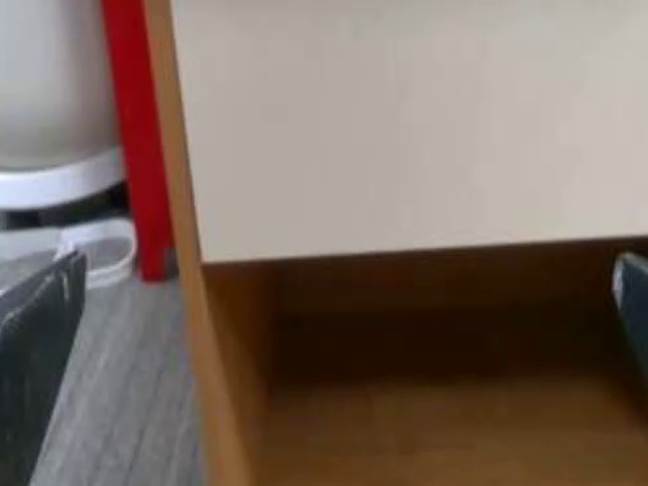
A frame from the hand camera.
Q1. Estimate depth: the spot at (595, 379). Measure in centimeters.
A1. It's 58.5 cm away.

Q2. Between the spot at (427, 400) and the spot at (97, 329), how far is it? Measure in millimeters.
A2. Approximately 452 mm.

